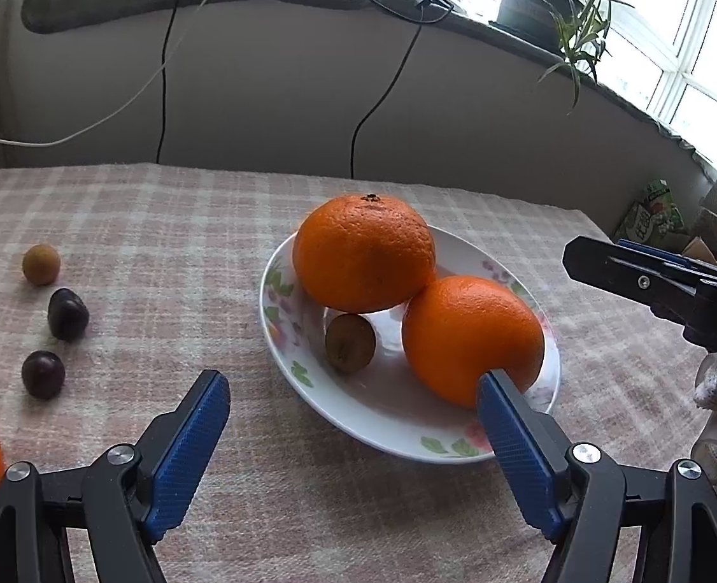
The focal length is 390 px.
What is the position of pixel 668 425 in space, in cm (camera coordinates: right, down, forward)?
(25.0, 11.2, 22.9)

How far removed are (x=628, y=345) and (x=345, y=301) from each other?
0.903ft

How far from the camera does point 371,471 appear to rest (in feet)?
0.554

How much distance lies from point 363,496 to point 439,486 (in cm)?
3.8

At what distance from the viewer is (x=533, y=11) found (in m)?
0.441

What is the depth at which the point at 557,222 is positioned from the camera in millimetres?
447

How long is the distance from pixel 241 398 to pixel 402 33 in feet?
1.390

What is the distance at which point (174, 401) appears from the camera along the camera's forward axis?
16.9 centimetres

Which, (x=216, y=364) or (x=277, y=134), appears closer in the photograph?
(x=216, y=364)

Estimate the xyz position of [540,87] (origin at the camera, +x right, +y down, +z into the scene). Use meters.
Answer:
(0.273, -0.299, 0.480)

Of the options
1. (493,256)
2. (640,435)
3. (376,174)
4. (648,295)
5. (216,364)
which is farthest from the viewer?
(376,174)

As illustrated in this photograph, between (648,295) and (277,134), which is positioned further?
(277,134)

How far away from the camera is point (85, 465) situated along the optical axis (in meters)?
0.127

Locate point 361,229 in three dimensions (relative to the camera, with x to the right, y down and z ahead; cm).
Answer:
(0.1, -2.9, 17.9)

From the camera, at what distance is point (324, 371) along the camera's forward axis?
18.5 centimetres

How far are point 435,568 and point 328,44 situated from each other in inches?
18.44

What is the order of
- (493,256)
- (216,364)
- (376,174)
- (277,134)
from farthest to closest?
1. (376,174)
2. (277,134)
3. (493,256)
4. (216,364)

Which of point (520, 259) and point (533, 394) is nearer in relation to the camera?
point (533, 394)

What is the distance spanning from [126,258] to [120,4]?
309 mm

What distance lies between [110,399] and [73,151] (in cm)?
38.1

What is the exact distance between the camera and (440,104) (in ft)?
1.518

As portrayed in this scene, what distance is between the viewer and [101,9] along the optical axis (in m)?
0.273

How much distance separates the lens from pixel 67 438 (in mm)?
132
